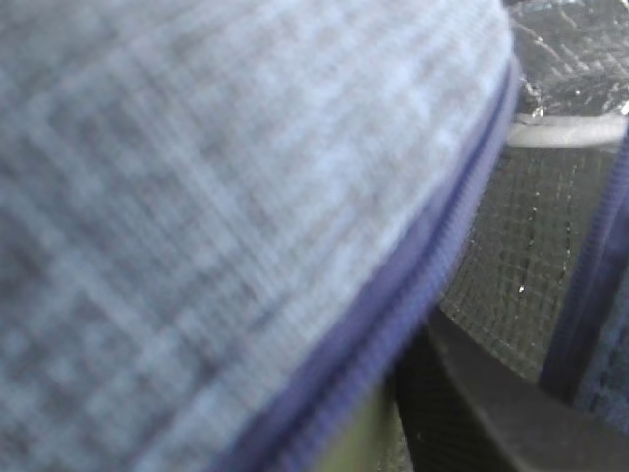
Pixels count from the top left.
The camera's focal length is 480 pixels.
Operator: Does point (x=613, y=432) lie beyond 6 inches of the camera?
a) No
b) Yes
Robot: a) No
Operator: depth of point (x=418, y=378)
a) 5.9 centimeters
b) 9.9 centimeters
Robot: b) 9.9 centimeters
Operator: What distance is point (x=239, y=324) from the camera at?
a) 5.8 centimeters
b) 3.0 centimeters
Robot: a) 5.8 centimeters
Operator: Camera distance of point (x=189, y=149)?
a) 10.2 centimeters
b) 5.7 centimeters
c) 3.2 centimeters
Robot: b) 5.7 centimeters
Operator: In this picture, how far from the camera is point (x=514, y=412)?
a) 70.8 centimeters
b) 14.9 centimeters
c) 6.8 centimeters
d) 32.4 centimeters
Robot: c) 6.8 centimeters
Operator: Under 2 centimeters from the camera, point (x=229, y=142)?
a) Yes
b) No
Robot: b) No
